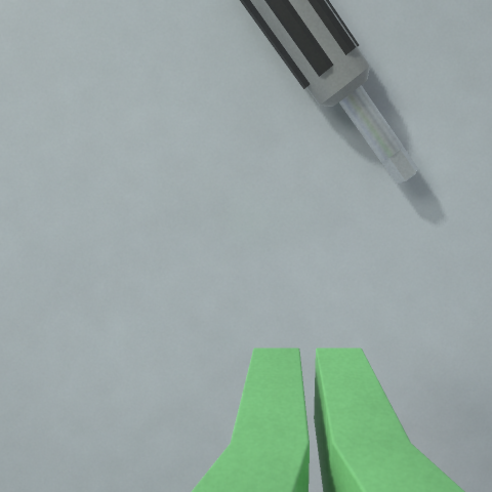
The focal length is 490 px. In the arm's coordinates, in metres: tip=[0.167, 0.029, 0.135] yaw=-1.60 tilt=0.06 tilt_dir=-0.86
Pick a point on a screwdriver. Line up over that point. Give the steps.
Screwdriver: pixel (330, 69)
Spot straight below the gripper: (283, 275)
Gap right in the picture ≈ 0.013 m
Gap up in the picture ≈ 0.070 m
Picture right, in the arm's axes = (cos(yaw), sin(yaw)) = (cos(-1.60), sin(-1.60)) = (-0.029, -1.000)
Picture up, in the arm's axes = (-sin(yaw), cos(yaw)) = (1.000, -0.029)
Move = gap right · picture right + gap up · picture up = 0.013 · (-0.029, -1.000) + 0.070 · (1.000, -0.029) = (0.070, -0.015) m
Target = tip + move = (0.167, 0.029) + (0.070, -0.015) = (0.237, 0.014) m
Length of the move = √(0.070² + (-0.015)²) = 0.072 m
Lined up to begin with (within 0.02 m)? 0.072 ≥ 0.02, so no
